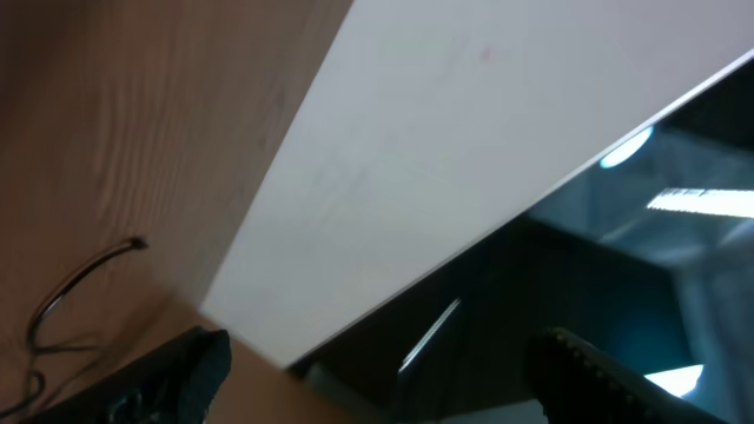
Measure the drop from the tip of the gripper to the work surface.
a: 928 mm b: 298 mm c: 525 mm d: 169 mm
d: 169 mm

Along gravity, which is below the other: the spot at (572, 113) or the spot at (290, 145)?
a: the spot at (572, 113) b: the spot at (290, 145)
b: the spot at (290, 145)

